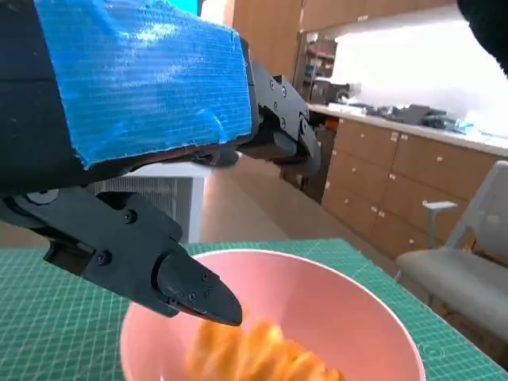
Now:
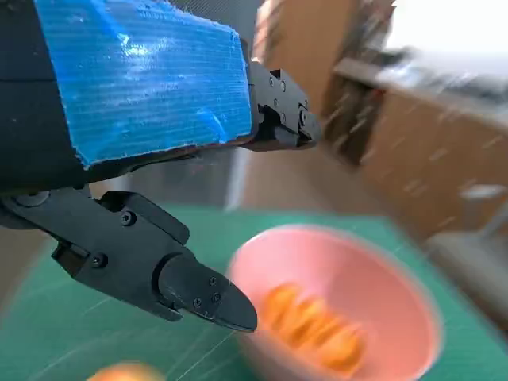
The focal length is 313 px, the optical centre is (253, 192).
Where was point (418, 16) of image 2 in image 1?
[360, 51]
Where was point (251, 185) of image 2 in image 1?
[212, 220]
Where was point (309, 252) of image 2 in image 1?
[249, 273]
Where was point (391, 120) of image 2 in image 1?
[347, 146]
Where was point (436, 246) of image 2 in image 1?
[405, 265]
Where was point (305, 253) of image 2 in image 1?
[244, 275]
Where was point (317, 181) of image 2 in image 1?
[281, 211]
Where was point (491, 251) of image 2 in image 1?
[459, 264]
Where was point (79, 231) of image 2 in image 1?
on the gripper
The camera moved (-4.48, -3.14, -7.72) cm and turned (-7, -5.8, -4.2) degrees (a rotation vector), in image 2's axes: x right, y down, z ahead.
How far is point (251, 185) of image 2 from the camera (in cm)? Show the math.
Same point in image 1: (212, 220)
Lens distortion: small
With the camera's turn undone = (212, 220) rotated by (7, 5.8, 4.2) degrees = (243, 180)
Parallax in x = 243 − 251 = -8 px, too small to triangulate
Depth by eye ≈ 203.9 cm
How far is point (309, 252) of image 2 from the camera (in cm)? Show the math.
Same point in image 1: (249, 273)
Lens distortion: small
With the camera's turn undone = (249, 273) rotated by (7, 5.8, 4.2) degrees = (276, 234)
Parallax in x = 276 − 309 = -33 px
Pixels from centre = 276 − 253 = 23 px
Depth = (focal length × move right − pixels from centre × move ahead) ÷ parallax = (313 × (-4.48) − 23 × (-7.72)) ÷ (-33) = (-1402.24 − (-177.56)) ÷ (-33) = -1224.68 ÷ (-33) = 37.1 cm
